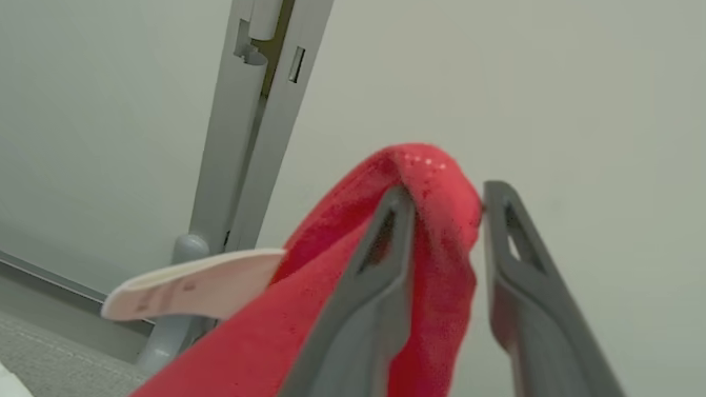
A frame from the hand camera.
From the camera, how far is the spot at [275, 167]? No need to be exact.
It's about 532 mm away.

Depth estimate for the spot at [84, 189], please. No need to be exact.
Approximately 602 mm.

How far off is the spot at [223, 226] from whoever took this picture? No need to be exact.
Looks like 591 mm.

